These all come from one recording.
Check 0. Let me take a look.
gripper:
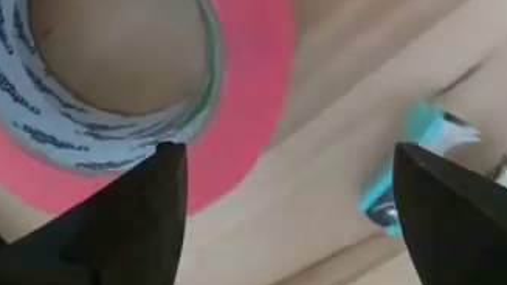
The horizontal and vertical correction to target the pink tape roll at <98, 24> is 0.070 meters to the left and 0.010 meters up.
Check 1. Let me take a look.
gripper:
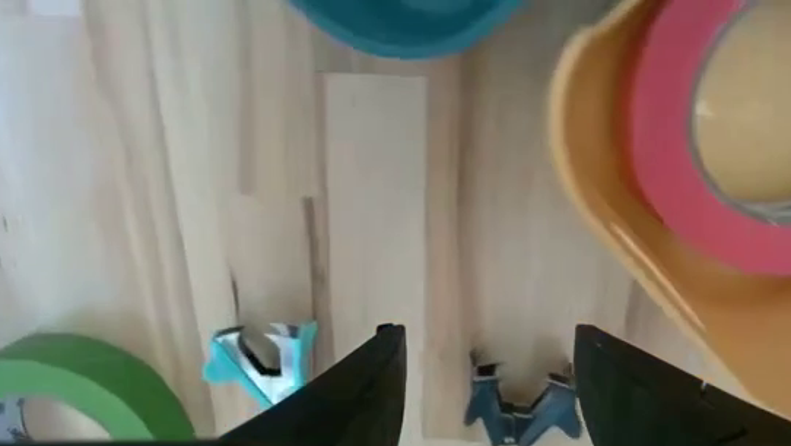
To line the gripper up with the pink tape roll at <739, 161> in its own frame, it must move 0.032 meters up.
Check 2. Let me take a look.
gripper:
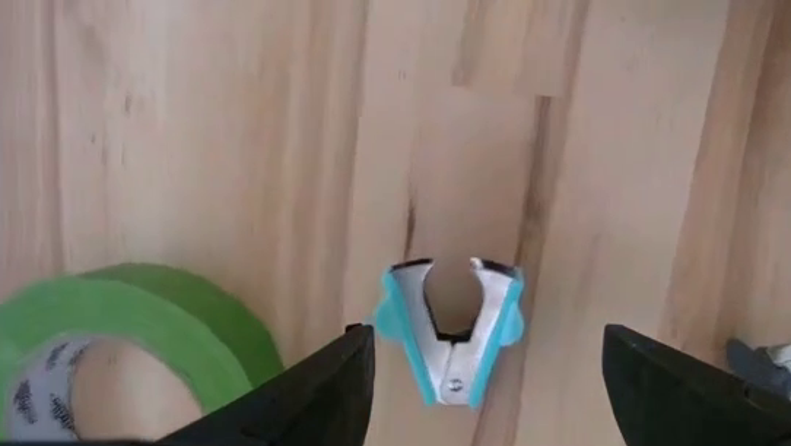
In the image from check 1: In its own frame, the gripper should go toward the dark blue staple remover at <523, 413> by 0.024 meters to the right and 0.085 meters down.
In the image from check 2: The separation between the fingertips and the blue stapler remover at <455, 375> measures 0.055 meters.
